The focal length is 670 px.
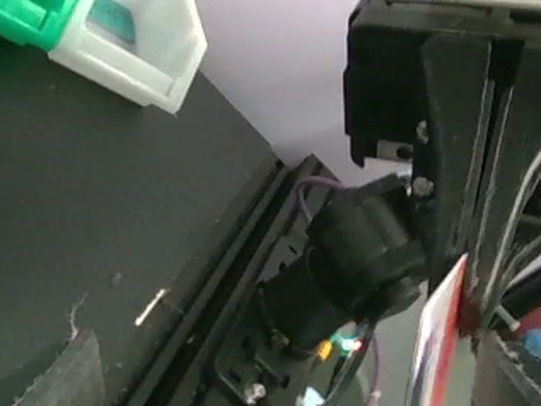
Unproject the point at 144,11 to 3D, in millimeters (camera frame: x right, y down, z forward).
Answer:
(-126, -191, 657)

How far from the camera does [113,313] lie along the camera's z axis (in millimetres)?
428

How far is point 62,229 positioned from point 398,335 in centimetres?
38.2

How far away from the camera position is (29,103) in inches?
19.09

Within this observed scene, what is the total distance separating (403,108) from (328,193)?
1.805 feet

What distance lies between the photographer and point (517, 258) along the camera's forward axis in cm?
16.2

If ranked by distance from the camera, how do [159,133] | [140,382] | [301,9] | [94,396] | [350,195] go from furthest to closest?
[301,9], [159,133], [350,195], [140,382], [94,396]

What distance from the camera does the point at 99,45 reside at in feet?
1.698

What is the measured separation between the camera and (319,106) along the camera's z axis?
77.3 centimetres

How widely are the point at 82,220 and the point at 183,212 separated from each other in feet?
0.349

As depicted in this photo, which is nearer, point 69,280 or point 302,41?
point 69,280

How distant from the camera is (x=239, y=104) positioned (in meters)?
0.794

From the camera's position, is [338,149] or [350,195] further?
[338,149]

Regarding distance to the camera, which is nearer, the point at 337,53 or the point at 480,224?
the point at 480,224

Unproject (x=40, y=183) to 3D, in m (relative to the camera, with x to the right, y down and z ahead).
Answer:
(-0.152, -0.013, 0.445)

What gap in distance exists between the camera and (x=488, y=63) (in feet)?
0.576

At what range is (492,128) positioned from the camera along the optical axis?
17.0 cm

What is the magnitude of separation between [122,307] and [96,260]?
3.6 centimetres

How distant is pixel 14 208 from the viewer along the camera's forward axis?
1.366ft

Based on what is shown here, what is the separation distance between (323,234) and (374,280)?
49 mm

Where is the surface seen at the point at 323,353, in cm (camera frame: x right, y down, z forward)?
(4.4, 12.3, 56.3)

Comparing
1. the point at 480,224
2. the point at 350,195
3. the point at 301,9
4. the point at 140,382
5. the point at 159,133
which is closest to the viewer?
the point at 480,224

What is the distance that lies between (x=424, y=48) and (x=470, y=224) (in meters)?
0.055
